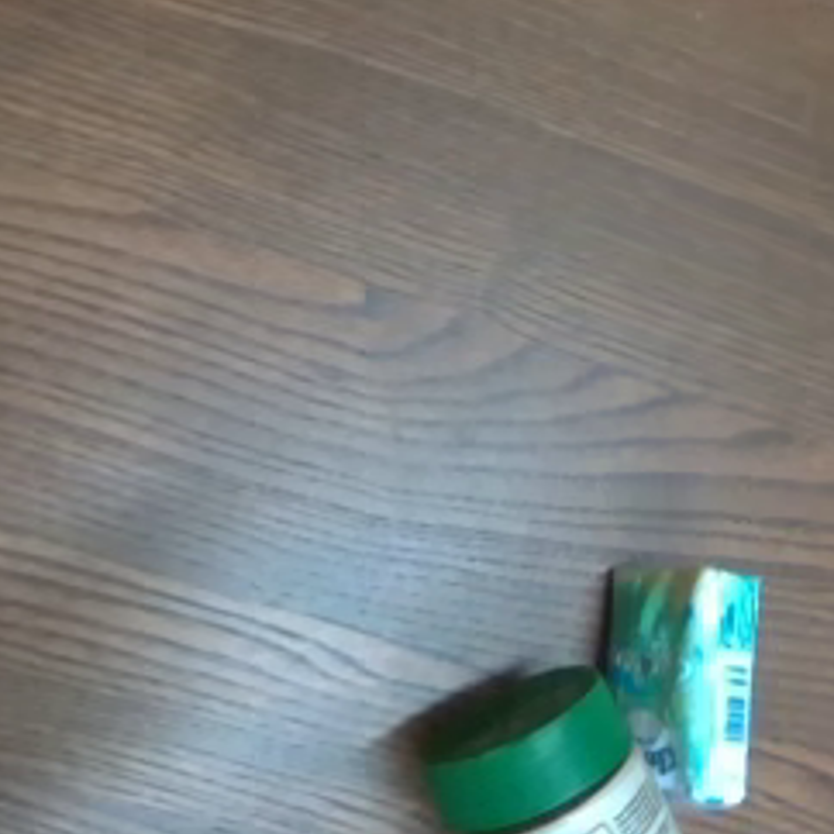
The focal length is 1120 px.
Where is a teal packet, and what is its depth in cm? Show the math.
Location: (684, 608)
Edges: (673, 799), (687, 568)
Span in the image = sqrt((687 - 673)^2 + (799 - 568)^2) = 231 px
Physical span ≈ 7.4 cm
Depth = focal length * physical span / span in the image = 1120 * 7.4 / 231 = 35.9 cm
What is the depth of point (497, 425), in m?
0.425
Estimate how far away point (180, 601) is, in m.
0.380
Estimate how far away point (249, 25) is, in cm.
43.6
